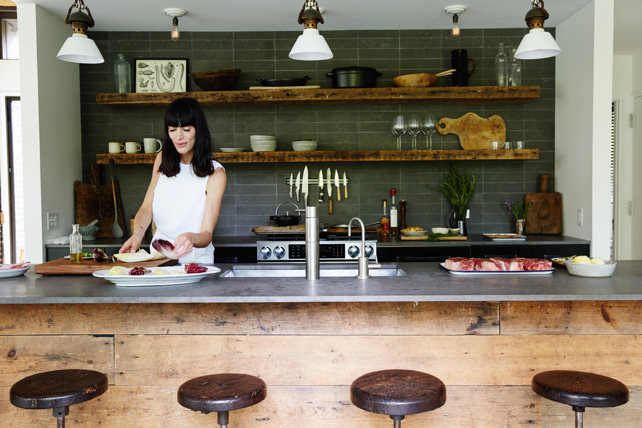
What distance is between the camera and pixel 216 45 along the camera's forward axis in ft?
14.0

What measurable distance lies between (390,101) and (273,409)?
2821 millimetres

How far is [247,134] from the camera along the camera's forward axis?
14.2 ft

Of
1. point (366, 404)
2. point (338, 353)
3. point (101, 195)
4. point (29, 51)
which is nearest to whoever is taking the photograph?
point (366, 404)

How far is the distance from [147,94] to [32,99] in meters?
0.81

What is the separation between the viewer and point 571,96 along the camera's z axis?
399 centimetres

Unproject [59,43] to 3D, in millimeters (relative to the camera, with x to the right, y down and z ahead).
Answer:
(-2048, -1334, 3908)

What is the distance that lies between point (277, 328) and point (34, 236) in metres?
2.62

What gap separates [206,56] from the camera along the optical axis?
14.1 ft

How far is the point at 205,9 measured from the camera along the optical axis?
3.75 metres

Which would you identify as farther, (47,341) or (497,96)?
(497,96)

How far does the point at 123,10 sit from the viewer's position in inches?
149

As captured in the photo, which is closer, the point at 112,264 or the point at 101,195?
the point at 112,264

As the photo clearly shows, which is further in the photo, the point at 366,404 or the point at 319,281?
the point at 319,281

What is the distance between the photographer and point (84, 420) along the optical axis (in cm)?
203

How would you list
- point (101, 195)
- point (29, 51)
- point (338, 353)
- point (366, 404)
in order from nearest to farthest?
point (366, 404) < point (338, 353) < point (29, 51) < point (101, 195)

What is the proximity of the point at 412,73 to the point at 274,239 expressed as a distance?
184 centimetres

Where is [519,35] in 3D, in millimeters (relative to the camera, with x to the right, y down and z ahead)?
(1699, -1528, 4258)

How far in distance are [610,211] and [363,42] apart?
92.8 inches

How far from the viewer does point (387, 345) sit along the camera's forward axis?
195 cm

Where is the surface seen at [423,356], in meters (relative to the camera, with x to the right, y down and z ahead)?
(0.40, 0.56, 1.95)

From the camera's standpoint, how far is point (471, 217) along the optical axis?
4332mm

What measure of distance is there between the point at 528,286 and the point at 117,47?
3.90 metres
